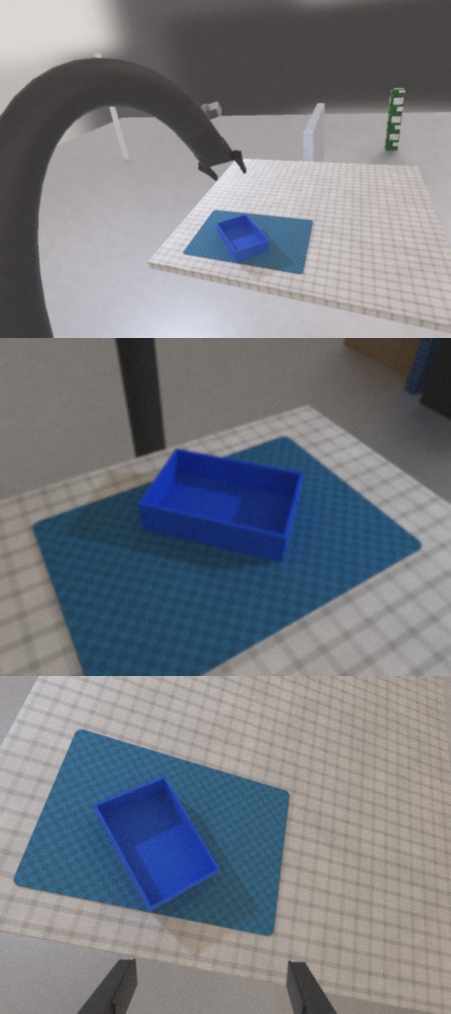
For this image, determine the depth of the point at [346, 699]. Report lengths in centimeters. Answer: 67.2 cm.
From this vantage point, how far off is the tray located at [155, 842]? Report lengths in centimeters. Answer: 46.5 cm.
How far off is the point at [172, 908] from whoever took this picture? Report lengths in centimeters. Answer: 44.5 cm.
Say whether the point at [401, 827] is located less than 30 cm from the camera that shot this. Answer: No.
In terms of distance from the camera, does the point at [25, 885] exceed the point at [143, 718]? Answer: No.
